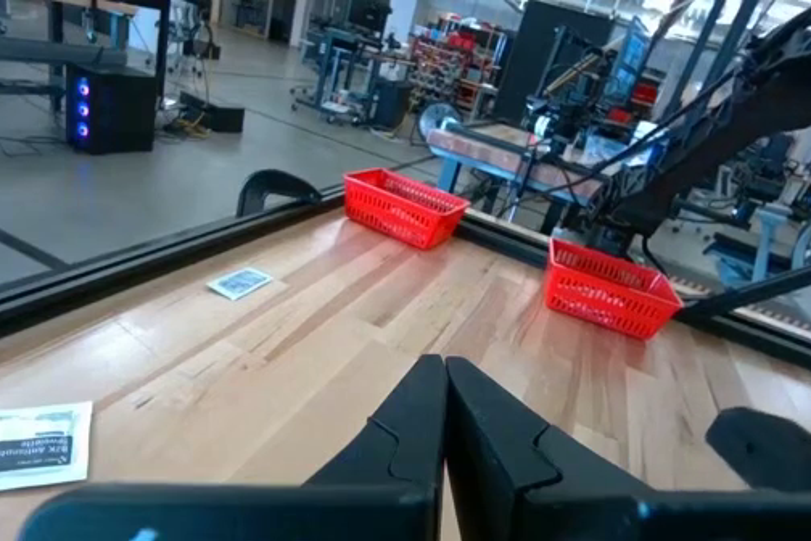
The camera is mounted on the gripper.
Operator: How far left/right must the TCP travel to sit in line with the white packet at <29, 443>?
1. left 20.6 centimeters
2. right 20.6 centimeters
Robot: 1
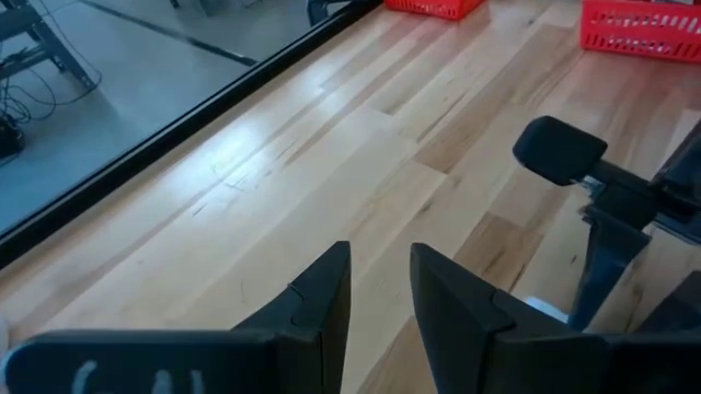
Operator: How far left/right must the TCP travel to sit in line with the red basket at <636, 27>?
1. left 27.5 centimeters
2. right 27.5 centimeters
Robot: 2
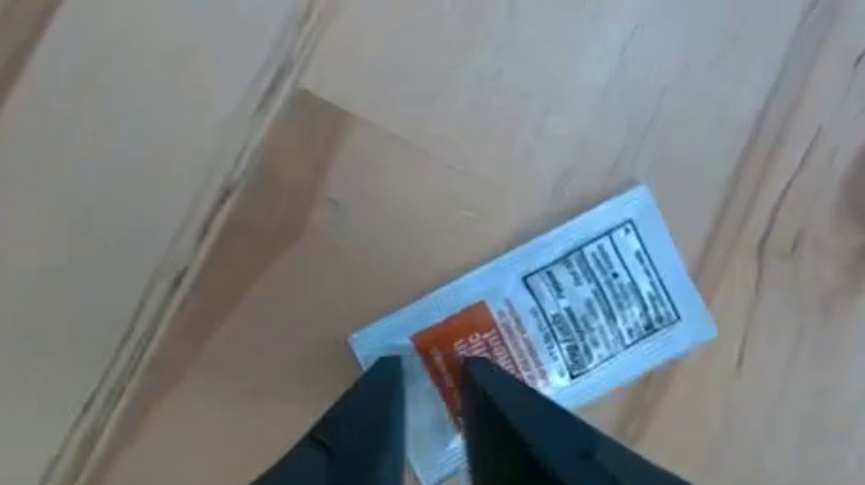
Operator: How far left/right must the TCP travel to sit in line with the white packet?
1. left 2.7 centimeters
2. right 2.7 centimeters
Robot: 2
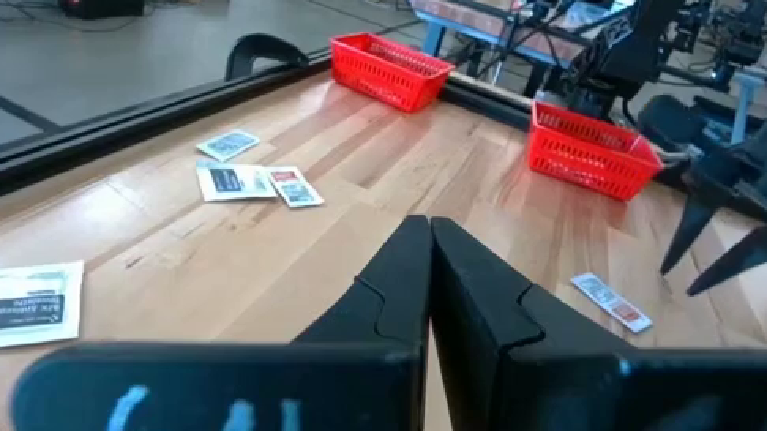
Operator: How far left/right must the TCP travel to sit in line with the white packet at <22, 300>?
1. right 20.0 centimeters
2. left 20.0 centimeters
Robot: 2
